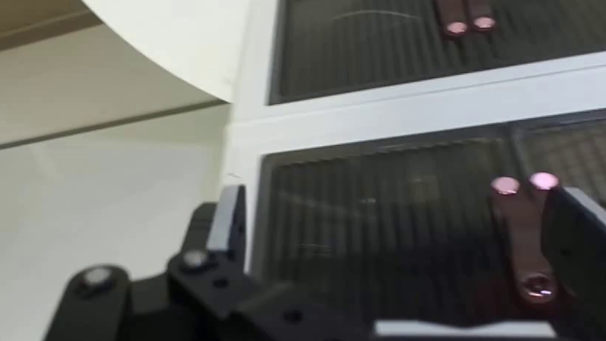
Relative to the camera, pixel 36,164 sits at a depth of 48 in.
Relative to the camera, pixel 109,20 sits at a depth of 30 in.
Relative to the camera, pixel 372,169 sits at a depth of 17 in.
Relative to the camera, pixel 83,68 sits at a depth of 58 in.
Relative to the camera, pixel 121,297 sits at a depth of 4 in.
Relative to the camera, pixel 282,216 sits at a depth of 17 in.
